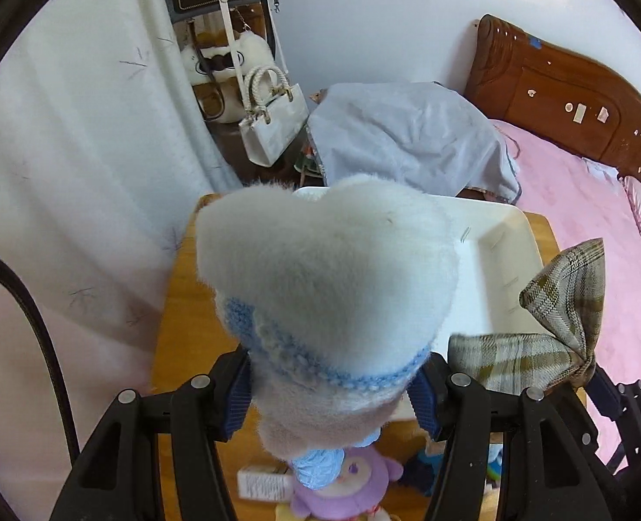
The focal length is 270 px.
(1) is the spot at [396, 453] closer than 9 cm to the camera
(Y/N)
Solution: N
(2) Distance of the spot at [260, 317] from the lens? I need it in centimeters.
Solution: 7.5
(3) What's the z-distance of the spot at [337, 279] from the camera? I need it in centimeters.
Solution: 6.3
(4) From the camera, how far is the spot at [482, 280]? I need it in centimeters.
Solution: 33.1
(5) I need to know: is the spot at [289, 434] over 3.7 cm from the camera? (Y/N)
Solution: Y
